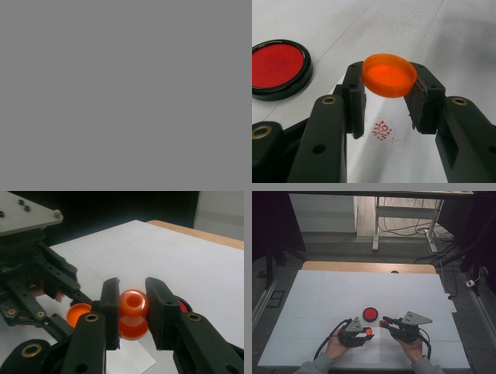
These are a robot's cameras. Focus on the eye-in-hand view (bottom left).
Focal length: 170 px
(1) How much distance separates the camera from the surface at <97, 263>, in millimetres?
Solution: 393
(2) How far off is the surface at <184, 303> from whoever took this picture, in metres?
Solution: 0.243
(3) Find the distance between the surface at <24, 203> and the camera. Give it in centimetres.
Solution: 13.4
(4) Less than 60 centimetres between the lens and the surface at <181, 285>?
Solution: Yes
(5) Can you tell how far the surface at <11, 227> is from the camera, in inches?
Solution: 4.7
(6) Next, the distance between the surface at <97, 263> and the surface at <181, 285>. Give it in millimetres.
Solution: 198
